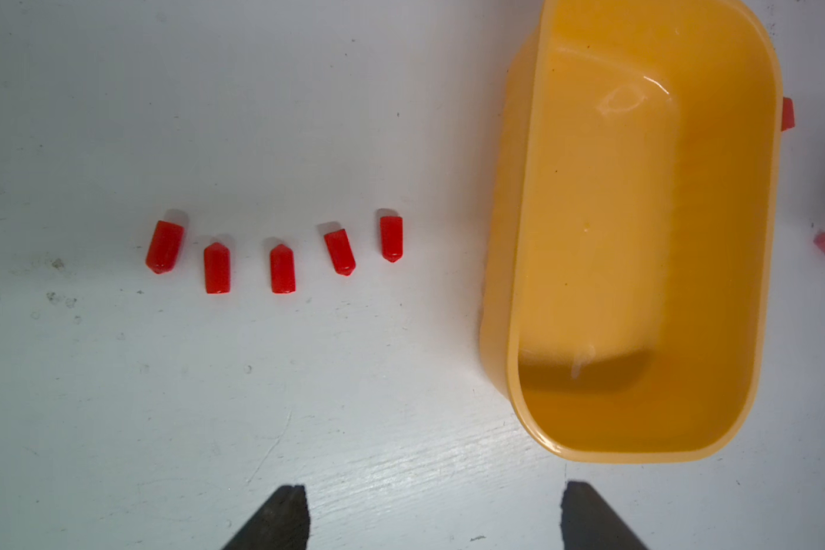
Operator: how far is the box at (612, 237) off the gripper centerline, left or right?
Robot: 12 centimetres to the right.
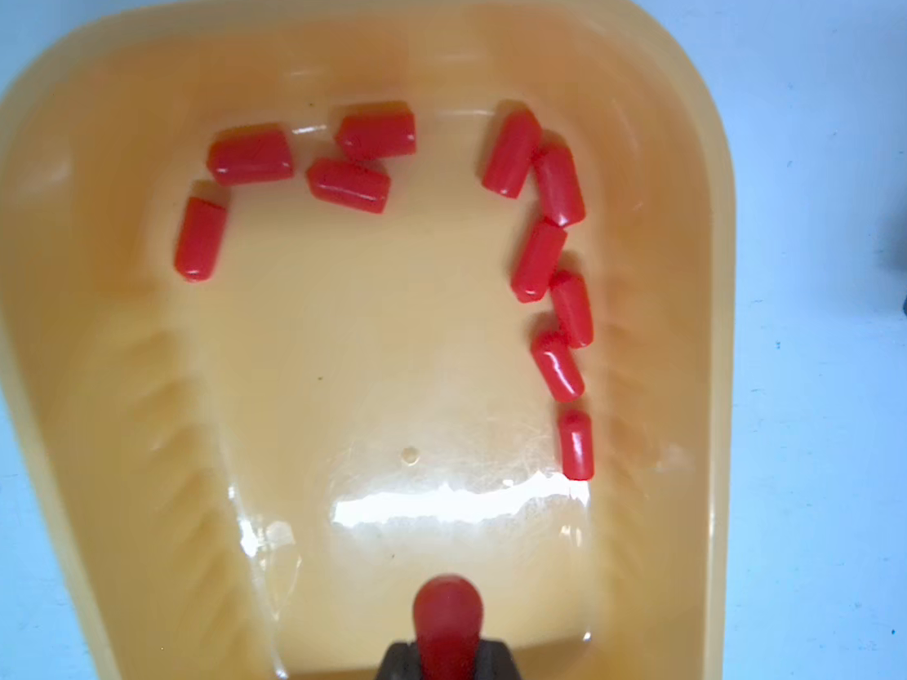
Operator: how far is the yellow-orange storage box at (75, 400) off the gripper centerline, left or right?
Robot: 9 centimetres to the left.
